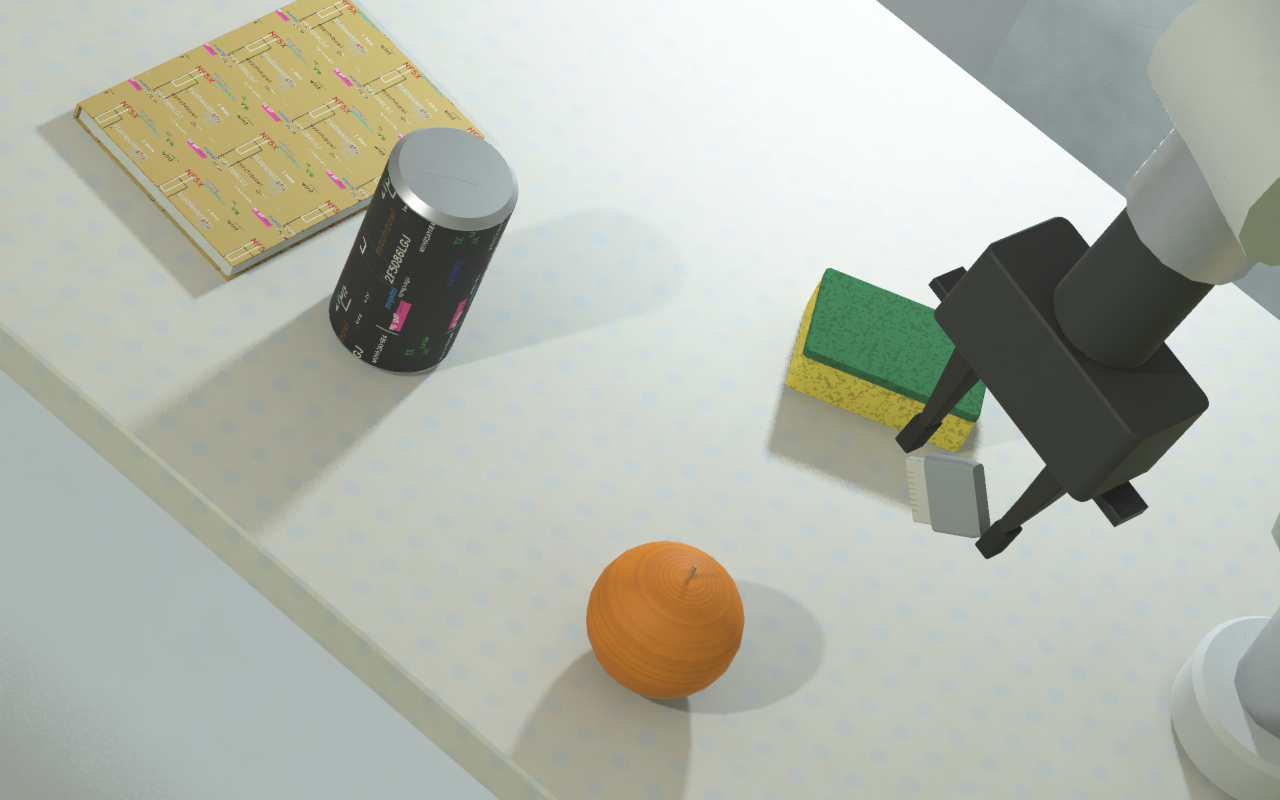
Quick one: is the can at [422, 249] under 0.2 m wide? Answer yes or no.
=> yes
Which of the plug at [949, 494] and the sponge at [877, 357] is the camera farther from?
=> sponge
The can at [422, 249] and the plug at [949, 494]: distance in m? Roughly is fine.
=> 0.3
